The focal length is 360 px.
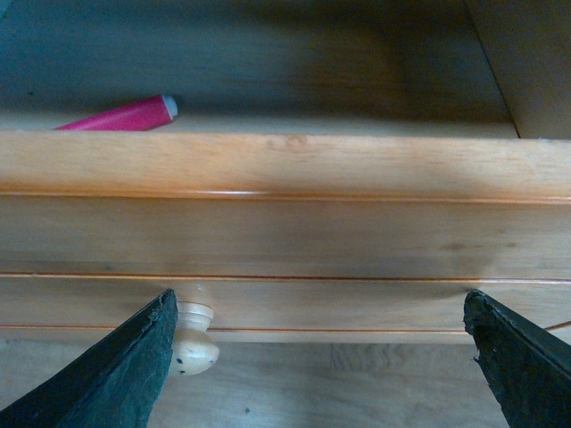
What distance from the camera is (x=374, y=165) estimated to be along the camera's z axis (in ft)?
0.20

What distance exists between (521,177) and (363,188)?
28 millimetres

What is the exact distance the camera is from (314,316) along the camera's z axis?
120 mm

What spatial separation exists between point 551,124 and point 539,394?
0.15 meters

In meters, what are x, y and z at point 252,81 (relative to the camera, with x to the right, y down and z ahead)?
(-0.021, -0.085, 0.219)

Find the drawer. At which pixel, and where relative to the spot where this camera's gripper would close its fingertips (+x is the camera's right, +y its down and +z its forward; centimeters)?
(286, 223), offset (-0.8, -2.2, -3.3)

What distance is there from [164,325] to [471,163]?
0.247 feet

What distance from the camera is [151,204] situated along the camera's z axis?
0.06 metres

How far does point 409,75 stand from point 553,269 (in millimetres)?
171

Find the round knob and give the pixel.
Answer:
[192, 340]

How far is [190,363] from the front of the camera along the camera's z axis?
0.10 meters

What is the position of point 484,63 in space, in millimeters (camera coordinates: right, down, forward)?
(127, -99, 225)

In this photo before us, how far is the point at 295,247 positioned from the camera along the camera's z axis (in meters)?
0.07

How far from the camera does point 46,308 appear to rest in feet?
0.38

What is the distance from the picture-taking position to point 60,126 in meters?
0.20

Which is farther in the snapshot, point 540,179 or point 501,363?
point 501,363

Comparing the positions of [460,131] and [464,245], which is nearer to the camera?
[464,245]

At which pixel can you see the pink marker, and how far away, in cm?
(121, 115), 19.5 cm

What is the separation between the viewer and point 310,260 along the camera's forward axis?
0.08 m
